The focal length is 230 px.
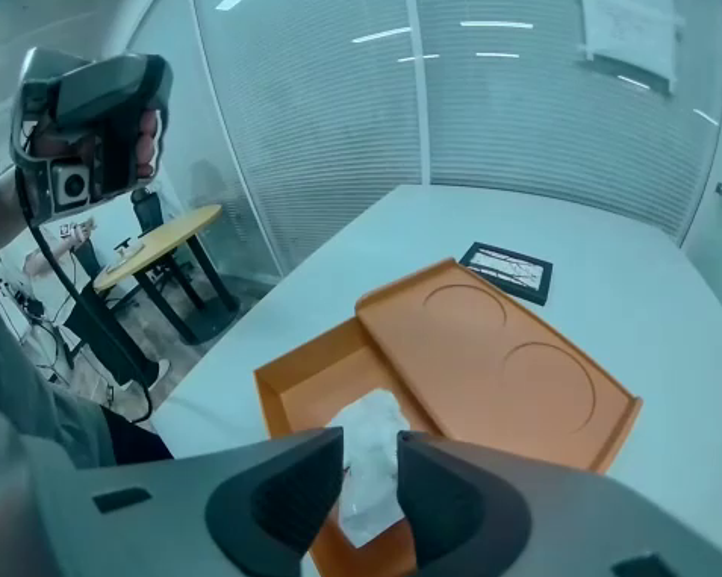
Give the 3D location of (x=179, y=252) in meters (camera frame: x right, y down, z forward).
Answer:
(-2.267, -0.511, 2.464)

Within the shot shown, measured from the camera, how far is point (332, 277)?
42.9 cm

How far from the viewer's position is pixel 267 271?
1.831 m

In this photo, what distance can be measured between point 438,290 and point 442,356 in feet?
0.295

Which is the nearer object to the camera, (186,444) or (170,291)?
(186,444)

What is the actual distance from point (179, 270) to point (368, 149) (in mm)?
1825

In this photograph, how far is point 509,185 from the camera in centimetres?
72.2

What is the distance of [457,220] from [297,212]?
98.2 cm

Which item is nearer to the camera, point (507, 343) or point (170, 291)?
point (507, 343)

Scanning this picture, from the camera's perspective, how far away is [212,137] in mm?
1179

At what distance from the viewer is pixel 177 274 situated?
1.690m

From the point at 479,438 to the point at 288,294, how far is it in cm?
37.1

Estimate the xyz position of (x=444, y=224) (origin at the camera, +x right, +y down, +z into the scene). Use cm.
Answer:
(20.0, -15.7, 53.4)

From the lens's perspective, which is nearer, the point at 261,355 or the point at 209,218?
the point at 261,355

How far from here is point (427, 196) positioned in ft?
2.395

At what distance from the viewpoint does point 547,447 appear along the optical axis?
104mm

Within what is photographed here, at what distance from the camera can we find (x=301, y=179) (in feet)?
3.682
